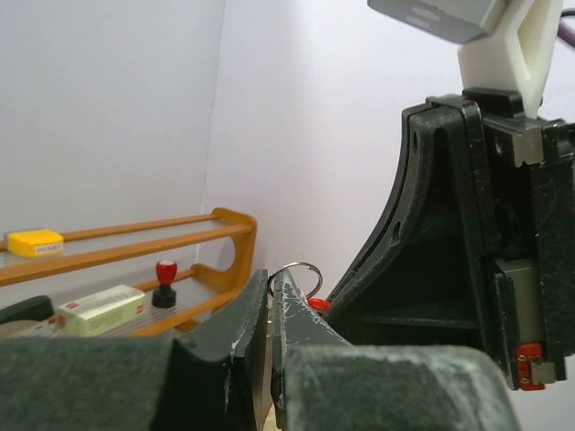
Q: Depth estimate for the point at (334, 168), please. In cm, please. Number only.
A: 67.8
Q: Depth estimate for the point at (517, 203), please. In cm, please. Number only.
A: 10.6
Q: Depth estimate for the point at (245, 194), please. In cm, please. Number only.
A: 78.2
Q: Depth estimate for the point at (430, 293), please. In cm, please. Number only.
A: 13.6
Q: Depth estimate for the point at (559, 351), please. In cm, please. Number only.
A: 11.0
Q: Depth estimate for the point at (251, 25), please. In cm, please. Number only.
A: 74.3
